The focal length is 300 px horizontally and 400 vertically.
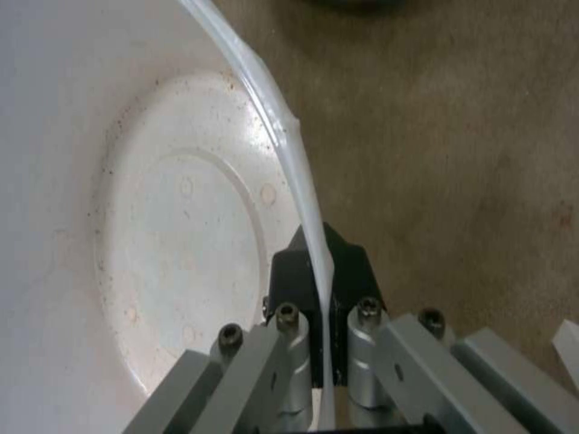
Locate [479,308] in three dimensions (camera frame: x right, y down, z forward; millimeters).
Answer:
(434, 154, 664)

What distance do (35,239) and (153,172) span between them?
8.4 centimetres

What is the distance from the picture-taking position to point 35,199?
194 mm

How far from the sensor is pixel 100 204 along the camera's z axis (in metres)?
0.218

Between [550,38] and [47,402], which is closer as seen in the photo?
[47,402]

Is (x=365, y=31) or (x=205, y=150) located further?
(x=365, y=31)

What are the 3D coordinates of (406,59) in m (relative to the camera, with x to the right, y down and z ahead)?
(0.259, -0.260, 0.639)

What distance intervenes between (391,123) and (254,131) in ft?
1.848

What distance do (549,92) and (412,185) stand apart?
273mm

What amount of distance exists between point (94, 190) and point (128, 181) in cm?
2.7

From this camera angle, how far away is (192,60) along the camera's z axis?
0.177m

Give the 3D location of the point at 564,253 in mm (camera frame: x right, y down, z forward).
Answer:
(553, 52, 583)

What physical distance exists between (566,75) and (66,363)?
0.794 m

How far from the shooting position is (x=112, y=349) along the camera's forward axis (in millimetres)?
224

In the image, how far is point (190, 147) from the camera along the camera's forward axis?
0.644 feet

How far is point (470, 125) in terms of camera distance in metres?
0.609

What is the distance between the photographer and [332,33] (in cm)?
69.7

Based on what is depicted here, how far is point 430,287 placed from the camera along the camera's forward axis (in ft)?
2.287

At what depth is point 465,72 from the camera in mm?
596

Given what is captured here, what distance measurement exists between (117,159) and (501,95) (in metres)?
0.676
